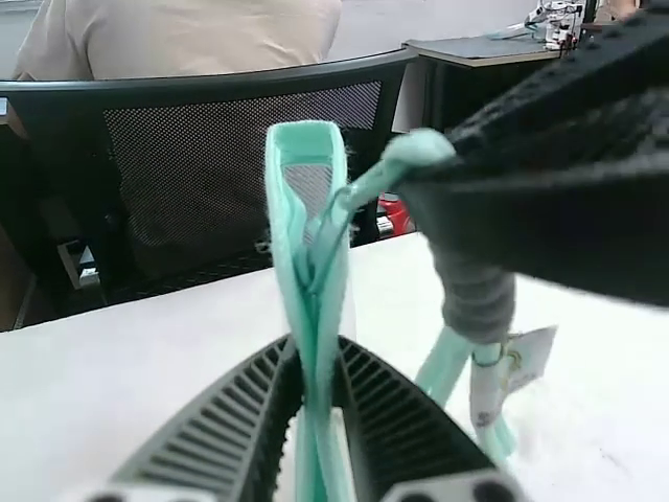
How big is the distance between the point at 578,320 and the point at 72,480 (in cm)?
39.5

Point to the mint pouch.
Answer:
(306, 208)

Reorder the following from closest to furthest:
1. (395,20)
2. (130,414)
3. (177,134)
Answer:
(130,414)
(177,134)
(395,20)

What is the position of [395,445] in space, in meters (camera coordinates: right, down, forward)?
(0.011, 0.037, 0.090)

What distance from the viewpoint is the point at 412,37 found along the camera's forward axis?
2180 mm

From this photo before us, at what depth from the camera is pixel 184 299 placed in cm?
45.9

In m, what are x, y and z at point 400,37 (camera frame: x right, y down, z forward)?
(0.289, -0.981, 2.166)

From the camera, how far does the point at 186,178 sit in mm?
636

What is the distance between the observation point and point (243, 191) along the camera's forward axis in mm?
666

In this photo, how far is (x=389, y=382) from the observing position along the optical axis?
0.361 ft

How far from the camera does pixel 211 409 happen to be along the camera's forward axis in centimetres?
10.2

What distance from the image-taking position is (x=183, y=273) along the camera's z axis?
2.399ft

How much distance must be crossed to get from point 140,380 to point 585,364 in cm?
34.4

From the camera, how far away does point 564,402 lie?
1.084ft

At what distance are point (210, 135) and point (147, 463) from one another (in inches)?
22.37

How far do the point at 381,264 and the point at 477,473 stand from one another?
38.5 cm

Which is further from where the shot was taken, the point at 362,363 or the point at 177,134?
the point at 177,134
